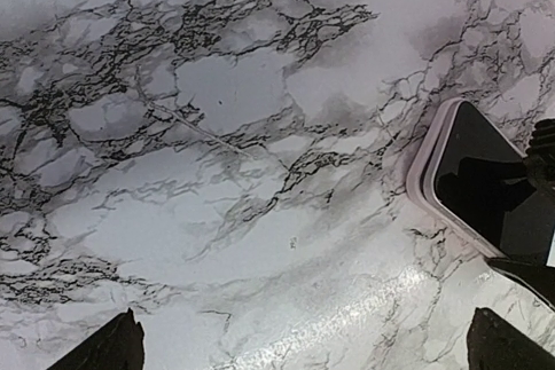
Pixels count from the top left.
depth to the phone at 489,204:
8.6 inches
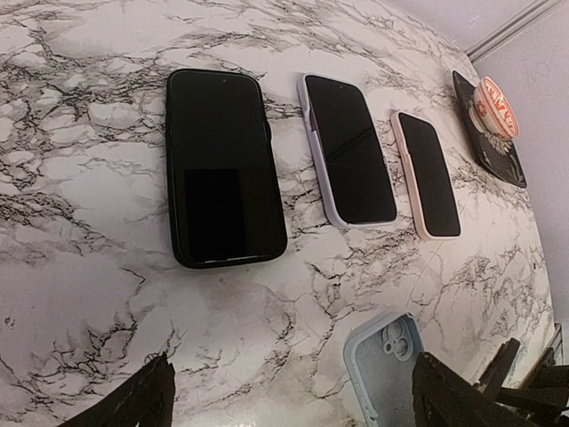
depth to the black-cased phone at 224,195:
7.5 inches
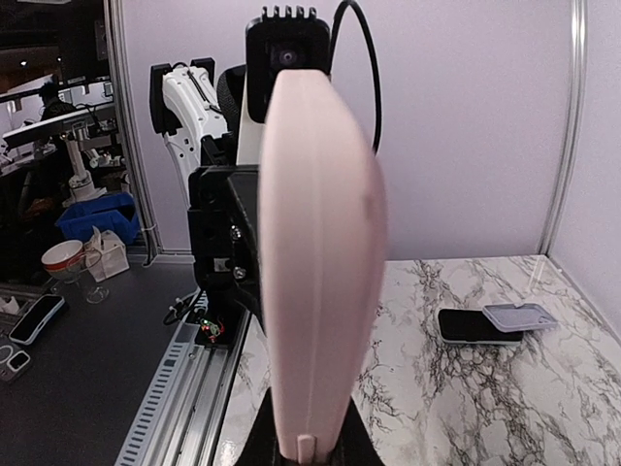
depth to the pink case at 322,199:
1.5 inches
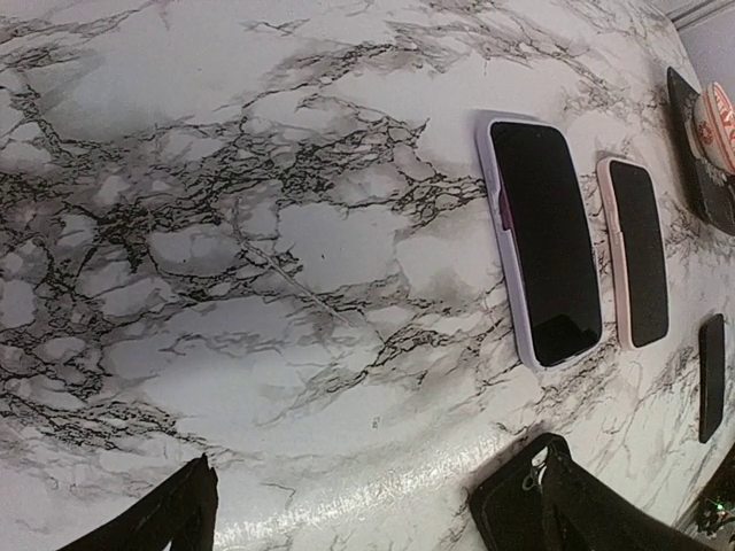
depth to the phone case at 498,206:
8.1 inches
